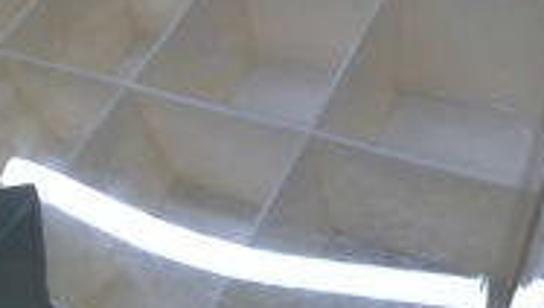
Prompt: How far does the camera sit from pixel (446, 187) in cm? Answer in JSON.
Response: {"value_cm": 14.9}

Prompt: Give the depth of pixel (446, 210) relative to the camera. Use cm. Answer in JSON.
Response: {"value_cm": 15.7}

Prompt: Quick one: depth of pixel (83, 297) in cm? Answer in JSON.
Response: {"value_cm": 18.6}

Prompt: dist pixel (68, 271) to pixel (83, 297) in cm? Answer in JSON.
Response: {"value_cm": 1.4}

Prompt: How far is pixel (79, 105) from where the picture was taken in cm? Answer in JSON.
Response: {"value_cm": 19.9}

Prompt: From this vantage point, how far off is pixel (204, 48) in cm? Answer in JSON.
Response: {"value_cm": 20.8}

